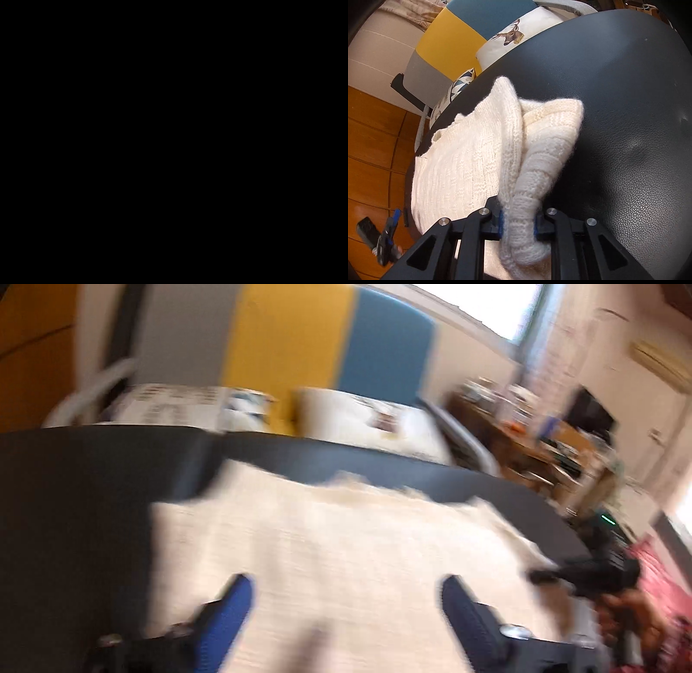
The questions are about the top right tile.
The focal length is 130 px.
> The point at x=418, y=89 or the point at x=630, y=133, which one's closer?
A: the point at x=418, y=89 B: the point at x=630, y=133
B
> Which one is closer to the lens, the point at x=522, y=67 or the point at x=605, y=151, in this image?
A: the point at x=522, y=67 B: the point at x=605, y=151
B
> Distance of the point at x=534, y=223 from the lens?
A: 0.148 m B: 0.289 m C: 0.039 m D: 0.076 m
D
